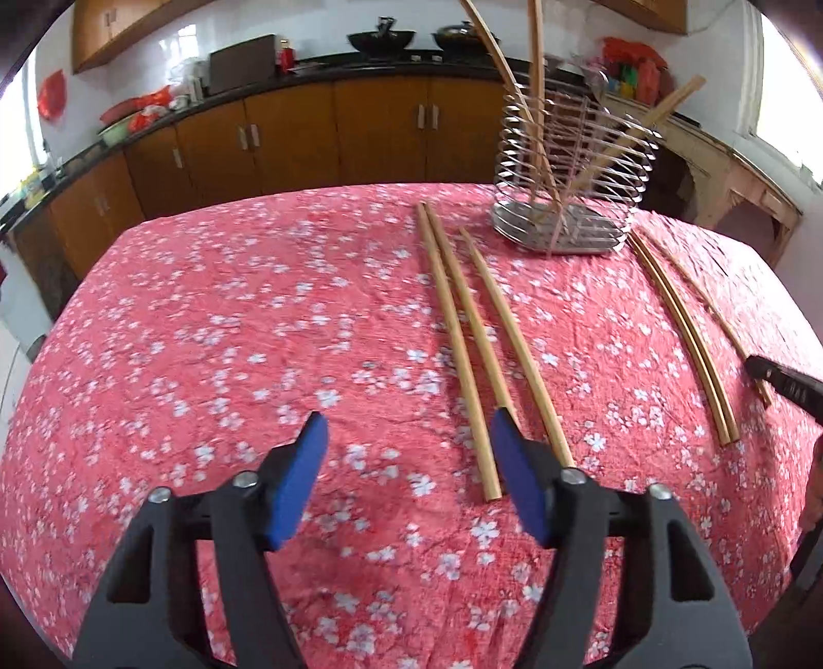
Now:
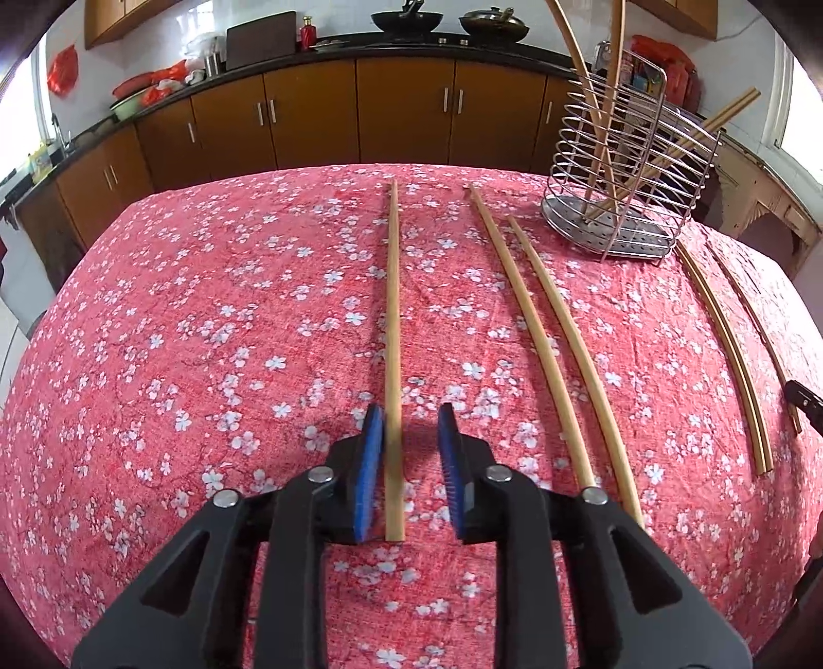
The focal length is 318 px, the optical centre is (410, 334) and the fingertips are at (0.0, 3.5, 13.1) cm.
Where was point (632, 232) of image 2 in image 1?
[581, 229]
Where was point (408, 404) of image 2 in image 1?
[361, 383]
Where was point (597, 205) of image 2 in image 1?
[542, 208]
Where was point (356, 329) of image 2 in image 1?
[321, 328]
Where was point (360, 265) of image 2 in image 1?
[326, 276]
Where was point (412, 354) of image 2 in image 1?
[366, 344]
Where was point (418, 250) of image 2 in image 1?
[376, 261]
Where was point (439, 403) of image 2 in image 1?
[387, 382]
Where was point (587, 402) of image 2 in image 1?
[522, 379]
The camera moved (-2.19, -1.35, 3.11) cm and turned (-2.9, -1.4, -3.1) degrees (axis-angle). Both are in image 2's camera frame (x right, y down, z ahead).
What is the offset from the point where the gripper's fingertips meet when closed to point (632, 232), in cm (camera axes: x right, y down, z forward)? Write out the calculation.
Match in image 1: (581, 229)
Lens distortion: too large to triangulate
Depth: about 22.3 cm
Right of the camera: about 19.9 cm
Down from the camera: about -9.1 cm
Offset = (right, down, depth) - fingertips = (19.9, -9.1, 22.3) - (0.0, 3.5, 13.1) = (19.9, -12.6, 9.2) cm
Between the fingers? no
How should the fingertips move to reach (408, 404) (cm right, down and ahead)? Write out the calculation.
Match in image 1: (361, 383)
Lens distortion: small
Corrected for the turn = (361, 383) rotated by (2.9, 1.4, 3.1) degrees = (367, 364)
Parallax in x = 367 - 408 = -41 px
Pixels from centre = 367 - 410 = -43 px
Depth = (focal length * move right - pixels from centre * move ahead) / parallax = (318 * (-2.19) - (-43) * 3.11) / (-41) = (-696.42 - (-133.73)) / (-41) = -562.69 / (-41) = 13.7 cm
Right of the camera = (x - centre x) * depth / focal length = (408 - 410) * 13.7 / 318 = -0.1 cm
Down from the camera = (y - centre y) * depth / focal length = (404 - 334) * 13.7 / 318 = 3.0 cm
Offset = (right, down, depth) - fingertips = (-0.1, 3.0, 13.7) - (0.0, 3.5, 13.1) = (-0.1, -0.5, 0.6) cm
Between the fingers? maybe
